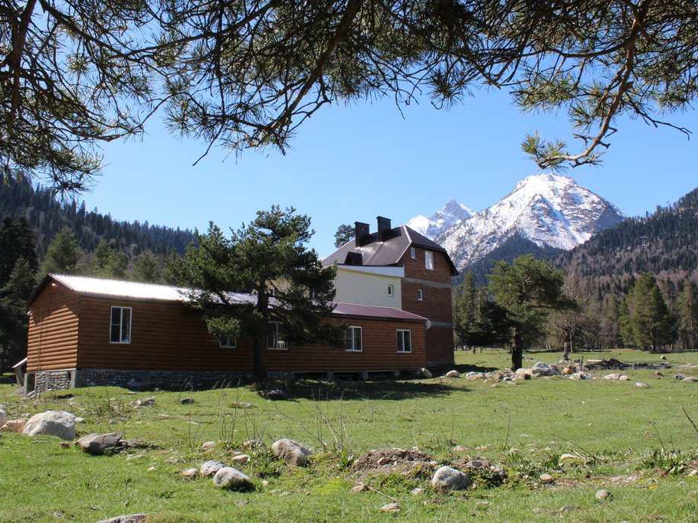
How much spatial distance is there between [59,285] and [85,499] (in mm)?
17795

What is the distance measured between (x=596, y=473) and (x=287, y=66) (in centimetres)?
539

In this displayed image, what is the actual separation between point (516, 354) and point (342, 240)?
25374 millimetres

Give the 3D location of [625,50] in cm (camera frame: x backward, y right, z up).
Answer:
(-512, 258, 196)

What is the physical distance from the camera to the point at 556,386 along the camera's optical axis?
21.6 metres

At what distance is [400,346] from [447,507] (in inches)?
1049

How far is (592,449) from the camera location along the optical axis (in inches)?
330

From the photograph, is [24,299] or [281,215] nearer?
[281,215]

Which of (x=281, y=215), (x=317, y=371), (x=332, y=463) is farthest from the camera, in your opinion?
(x=317, y=371)

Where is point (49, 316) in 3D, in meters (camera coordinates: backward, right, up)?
(-22.13, -11.70, -2.16)

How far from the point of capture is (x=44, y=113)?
5.45 metres

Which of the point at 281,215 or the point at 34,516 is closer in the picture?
the point at 34,516

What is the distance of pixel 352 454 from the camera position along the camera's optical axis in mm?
7322

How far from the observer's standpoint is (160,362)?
21.8 m

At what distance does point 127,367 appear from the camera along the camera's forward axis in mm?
20863

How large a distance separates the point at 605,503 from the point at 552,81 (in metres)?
3.90

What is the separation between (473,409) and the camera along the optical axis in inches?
609

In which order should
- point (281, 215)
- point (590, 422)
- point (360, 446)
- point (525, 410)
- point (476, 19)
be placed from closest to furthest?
point (476, 19) < point (360, 446) < point (590, 422) < point (525, 410) < point (281, 215)

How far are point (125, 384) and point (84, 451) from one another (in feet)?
42.9

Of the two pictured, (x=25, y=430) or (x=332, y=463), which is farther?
(x=25, y=430)

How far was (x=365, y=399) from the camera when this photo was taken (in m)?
18.1

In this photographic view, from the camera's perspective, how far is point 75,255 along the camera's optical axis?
6180cm

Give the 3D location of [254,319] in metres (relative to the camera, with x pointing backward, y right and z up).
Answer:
(-20.75, -3.48, -2.16)
